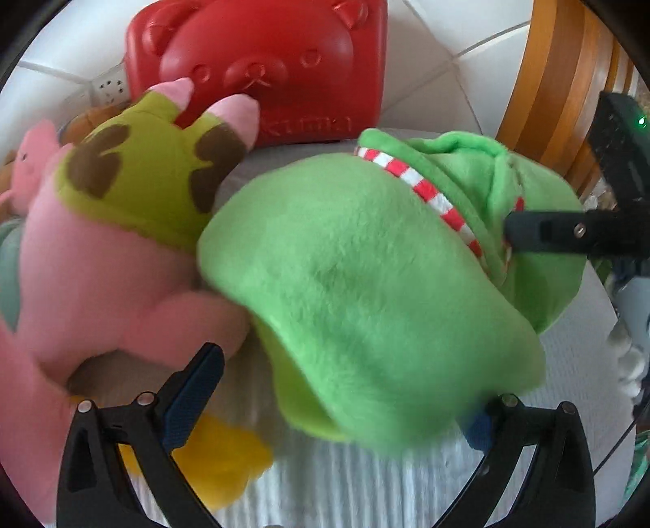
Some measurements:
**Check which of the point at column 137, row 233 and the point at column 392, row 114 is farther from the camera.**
The point at column 392, row 114.

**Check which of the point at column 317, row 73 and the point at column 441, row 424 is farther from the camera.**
The point at column 317, row 73.

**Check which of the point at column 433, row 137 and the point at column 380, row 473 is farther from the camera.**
The point at column 433, row 137.

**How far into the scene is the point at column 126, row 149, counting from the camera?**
8.6 centimeters.

